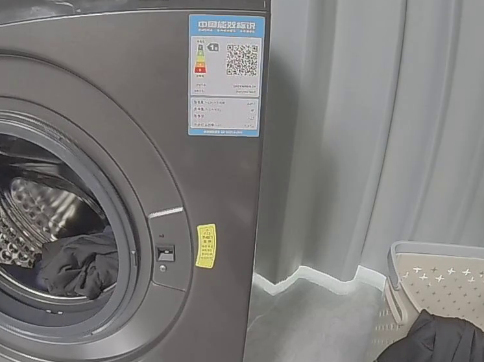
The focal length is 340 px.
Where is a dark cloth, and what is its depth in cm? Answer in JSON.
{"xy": [78, 266], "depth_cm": 50.6}
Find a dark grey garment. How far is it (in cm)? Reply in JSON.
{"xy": [446, 349], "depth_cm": 38.3}
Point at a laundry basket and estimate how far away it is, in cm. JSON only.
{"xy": [449, 280], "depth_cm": 62.1}
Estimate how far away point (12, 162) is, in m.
0.67
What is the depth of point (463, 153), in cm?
88.1
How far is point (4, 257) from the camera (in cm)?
65.2
